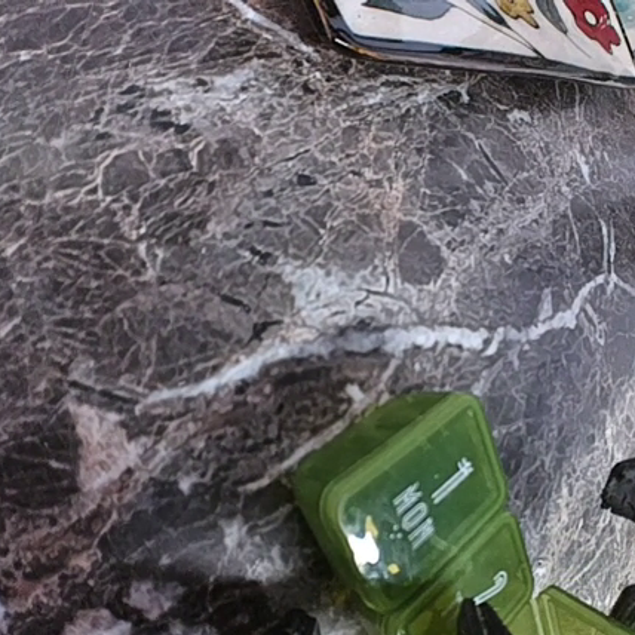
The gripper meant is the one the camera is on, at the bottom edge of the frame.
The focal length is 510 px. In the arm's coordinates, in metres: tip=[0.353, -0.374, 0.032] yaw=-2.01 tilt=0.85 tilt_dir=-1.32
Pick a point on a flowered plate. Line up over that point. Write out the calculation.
Flowered plate: pixel (549, 37)
Going straight down, the gripper lands at: (389, 627)
Gap right in the image ≈ 0.080 m
Gap up in the image ≈ 0.175 m
Image right, in the arm's axes = (cos(yaw), sin(yaw)) = (cos(-2.01), sin(-2.01)) = (-0.425, -0.905)
Image up, in the arm's axes = (-sin(yaw), cos(yaw)) = (0.905, -0.425)
Move = gap right × image right + gap up × image up = 0.080 × (-0.425, -0.905) + 0.175 × (0.905, -0.425) = (0.124, -0.147) m
Goal = tip + move = (0.353, -0.374) + (0.124, -0.147) = (0.477, -0.521) m
Distance to move = √(0.124² + (-0.147)²) = 0.192 m
Lined up already (within 0.02 m)? 0.192 ≥ 0.02, so no
